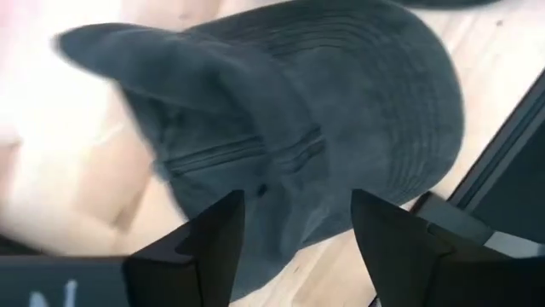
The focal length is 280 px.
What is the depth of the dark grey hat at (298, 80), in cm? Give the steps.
Real span ≈ 19.4 cm
Edge pixels: (158, 162), (412, 15)
Span in pixels = √((412 - 158)² + (162 - 15)²) = 293 px
Distance = focal length × real span / span in pixels = 280 × 19.4 / 293 = 18.5 cm
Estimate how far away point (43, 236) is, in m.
0.226
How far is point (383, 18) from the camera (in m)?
0.170
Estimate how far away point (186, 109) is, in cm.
18.3
